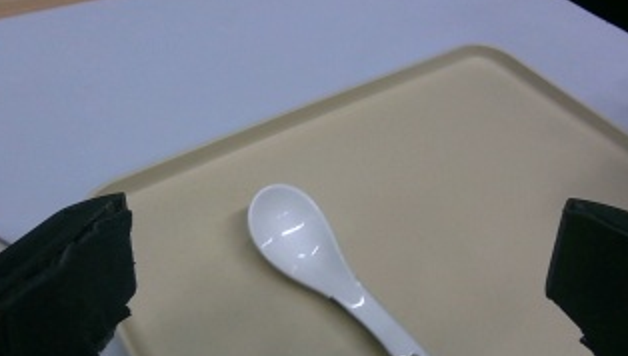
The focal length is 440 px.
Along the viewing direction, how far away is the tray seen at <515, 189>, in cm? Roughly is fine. The tray seen at <515, 189> is at a depth of 30 cm.
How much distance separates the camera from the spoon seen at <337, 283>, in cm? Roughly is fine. The spoon seen at <337, 283> appears at a camera distance of 23 cm.
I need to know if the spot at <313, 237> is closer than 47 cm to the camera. yes
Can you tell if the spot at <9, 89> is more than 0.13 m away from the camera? yes
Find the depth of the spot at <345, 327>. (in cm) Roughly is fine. From the viewpoint of this photo, the spot at <345, 327> is 22 cm away.
